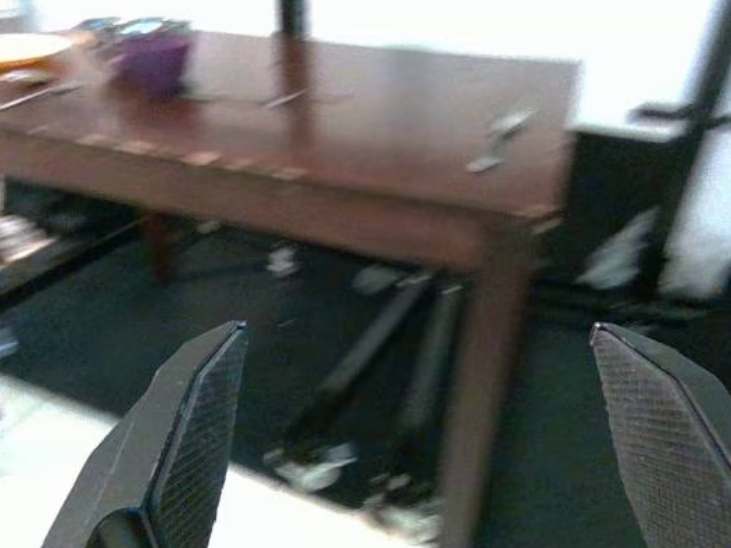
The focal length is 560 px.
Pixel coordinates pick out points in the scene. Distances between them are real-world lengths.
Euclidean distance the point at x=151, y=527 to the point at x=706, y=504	7.2 cm
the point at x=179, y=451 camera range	7.5 cm
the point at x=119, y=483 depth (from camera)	7.0 cm
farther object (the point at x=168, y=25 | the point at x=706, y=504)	the point at x=168, y=25
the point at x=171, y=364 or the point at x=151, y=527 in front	the point at x=151, y=527
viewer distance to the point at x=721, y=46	93.7 cm
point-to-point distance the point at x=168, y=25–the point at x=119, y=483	78.7 cm
